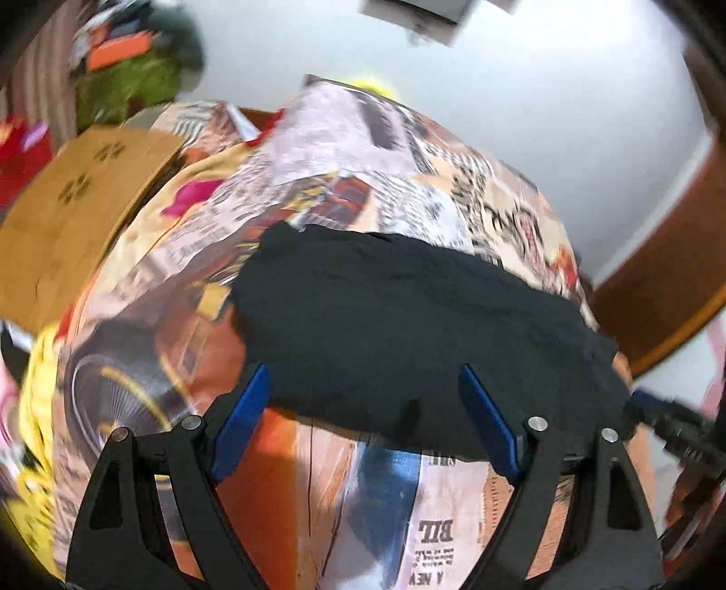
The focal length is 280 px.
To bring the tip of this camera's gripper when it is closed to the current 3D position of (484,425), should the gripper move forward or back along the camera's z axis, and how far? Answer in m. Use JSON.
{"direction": "back", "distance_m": 0.051}

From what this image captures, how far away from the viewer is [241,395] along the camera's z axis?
8.6 cm

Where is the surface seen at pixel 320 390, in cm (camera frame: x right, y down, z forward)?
(-2.6, 5.8, 15.7)

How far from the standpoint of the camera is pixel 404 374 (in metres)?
0.17

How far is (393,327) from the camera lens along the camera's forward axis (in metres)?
0.18

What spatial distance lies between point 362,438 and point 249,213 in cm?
27.0

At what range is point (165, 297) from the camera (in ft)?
0.60

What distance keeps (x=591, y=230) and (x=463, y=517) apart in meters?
2.01

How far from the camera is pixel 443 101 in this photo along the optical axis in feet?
3.32

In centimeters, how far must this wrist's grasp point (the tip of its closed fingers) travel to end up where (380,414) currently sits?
4.9

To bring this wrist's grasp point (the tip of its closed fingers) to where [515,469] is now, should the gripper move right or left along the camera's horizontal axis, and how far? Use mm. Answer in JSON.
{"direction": "right", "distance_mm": 41}

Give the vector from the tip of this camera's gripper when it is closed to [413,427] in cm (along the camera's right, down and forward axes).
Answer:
(3.2, 5.1, 3.0)

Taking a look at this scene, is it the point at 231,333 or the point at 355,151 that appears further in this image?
the point at 355,151

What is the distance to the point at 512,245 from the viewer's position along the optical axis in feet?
1.50

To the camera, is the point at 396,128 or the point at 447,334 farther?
the point at 396,128

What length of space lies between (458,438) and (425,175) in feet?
1.42

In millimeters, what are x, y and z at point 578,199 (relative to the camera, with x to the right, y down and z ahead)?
(1290, -564, 1244)

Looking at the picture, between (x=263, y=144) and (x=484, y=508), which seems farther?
(x=263, y=144)

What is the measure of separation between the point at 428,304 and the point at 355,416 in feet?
0.32

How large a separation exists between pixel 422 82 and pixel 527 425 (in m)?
1.32

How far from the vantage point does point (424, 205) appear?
418 mm

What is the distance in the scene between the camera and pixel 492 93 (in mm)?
928

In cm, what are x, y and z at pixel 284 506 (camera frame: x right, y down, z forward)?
(-5.4, 14.4, 14.1)

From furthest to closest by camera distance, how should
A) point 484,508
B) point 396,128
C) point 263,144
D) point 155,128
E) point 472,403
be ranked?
point 155,128 > point 396,128 > point 263,144 > point 484,508 > point 472,403

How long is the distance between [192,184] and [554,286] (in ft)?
2.17

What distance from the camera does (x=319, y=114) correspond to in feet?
1.22

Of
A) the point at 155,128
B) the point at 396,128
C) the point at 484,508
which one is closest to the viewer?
the point at 484,508
